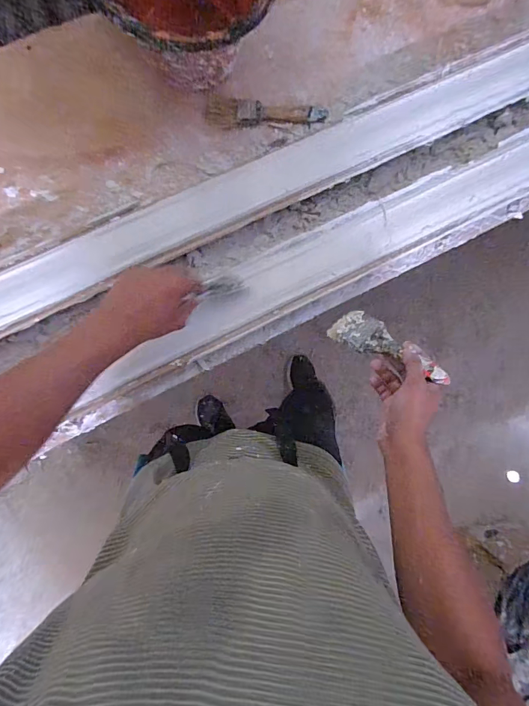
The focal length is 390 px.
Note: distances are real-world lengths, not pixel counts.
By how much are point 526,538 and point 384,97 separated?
141.3 cm

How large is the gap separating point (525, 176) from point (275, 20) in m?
0.50

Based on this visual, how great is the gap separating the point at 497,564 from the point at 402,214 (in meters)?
1.26

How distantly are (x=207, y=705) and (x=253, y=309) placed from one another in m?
0.47

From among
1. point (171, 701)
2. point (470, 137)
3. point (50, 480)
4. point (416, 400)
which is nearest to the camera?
point (171, 701)

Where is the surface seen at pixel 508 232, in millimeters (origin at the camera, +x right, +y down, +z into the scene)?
(1005, -496, 1610)

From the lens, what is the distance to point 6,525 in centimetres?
135.5

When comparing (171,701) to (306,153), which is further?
(306,153)

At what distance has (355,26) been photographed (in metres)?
0.68

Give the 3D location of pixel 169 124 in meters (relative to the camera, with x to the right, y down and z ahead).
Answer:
(-0.155, -0.373, 0.641)

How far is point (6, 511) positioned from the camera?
1347 millimetres

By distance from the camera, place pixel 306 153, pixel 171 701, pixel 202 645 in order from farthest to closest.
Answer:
pixel 306 153 → pixel 202 645 → pixel 171 701

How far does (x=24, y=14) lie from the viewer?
1027 millimetres

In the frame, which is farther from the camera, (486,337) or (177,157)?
(486,337)

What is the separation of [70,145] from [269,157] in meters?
0.33

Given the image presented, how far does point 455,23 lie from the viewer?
0.70m

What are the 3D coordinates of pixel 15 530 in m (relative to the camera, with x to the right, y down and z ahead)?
(-0.870, 0.618, 1.367)

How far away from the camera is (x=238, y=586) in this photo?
0.28m

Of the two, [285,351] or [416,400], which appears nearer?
[416,400]

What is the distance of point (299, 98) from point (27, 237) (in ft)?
1.65

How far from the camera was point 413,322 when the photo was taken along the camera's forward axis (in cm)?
153.2

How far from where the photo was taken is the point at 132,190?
0.64 meters

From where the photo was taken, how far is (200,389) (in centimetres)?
137.7
